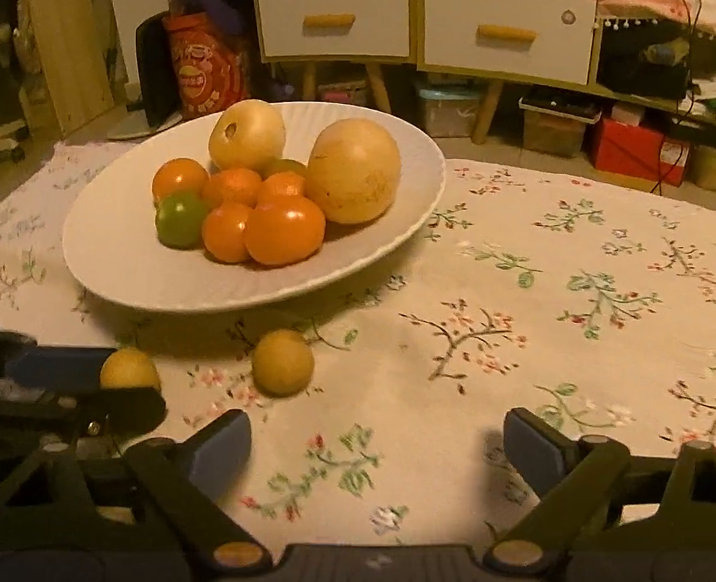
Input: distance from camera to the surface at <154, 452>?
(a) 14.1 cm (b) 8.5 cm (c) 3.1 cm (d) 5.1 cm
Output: b
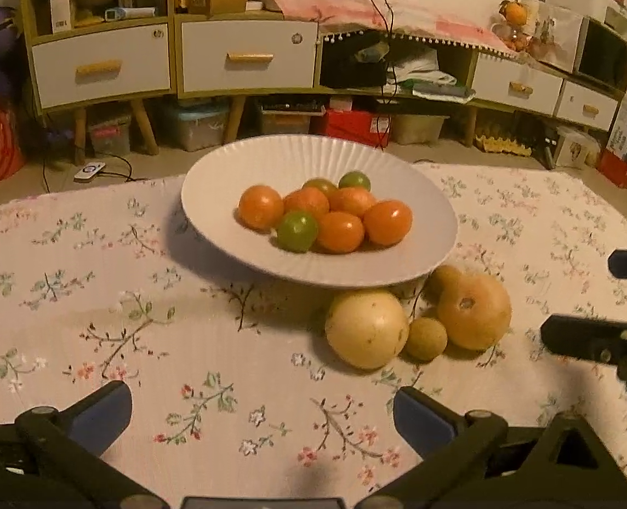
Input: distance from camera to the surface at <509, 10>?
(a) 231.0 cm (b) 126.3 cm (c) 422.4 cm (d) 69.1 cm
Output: b
